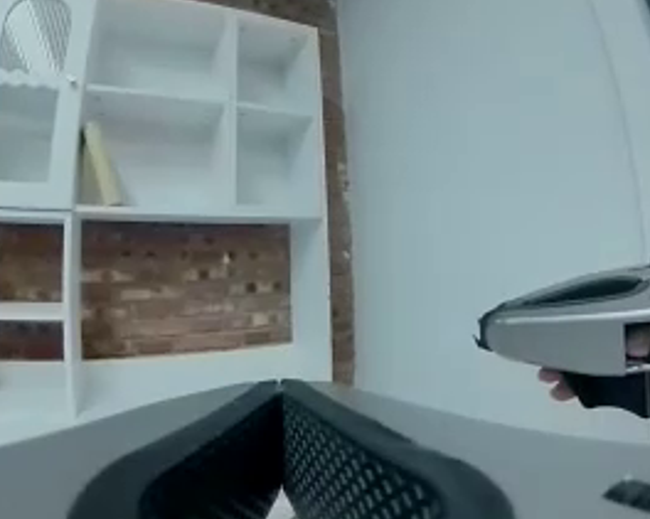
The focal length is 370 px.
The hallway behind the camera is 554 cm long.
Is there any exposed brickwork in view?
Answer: Yes, there is.
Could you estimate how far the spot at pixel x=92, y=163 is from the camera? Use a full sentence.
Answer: The spot at pixel x=92, y=163 lies at roughly 0.799 m from the camera.
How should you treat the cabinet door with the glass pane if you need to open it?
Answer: Pull it gently by its small knob and avoid knocking the glass.
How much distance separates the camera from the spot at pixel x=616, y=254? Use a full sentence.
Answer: The spot at pixel x=616, y=254 is at a depth of 0.719 m.
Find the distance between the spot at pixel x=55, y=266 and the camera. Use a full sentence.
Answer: The range from the camera to the spot at pixel x=55, y=266 is 0.982 m.
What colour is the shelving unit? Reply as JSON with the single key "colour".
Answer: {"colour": "white"}
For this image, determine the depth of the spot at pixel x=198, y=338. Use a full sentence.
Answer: Relative to the camera, the spot at pixel x=198, y=338 sits at a depth of 1.232 m.
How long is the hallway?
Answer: The hallway is 554 cm long.
